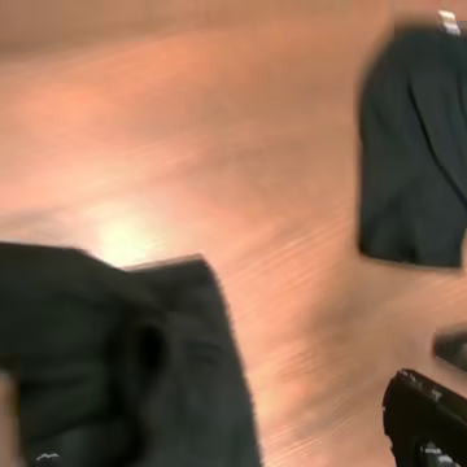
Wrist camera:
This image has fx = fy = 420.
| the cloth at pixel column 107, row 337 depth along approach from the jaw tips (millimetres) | 194 |
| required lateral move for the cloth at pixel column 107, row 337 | left |
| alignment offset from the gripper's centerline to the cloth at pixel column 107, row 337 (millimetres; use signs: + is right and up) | (-64, -149) |
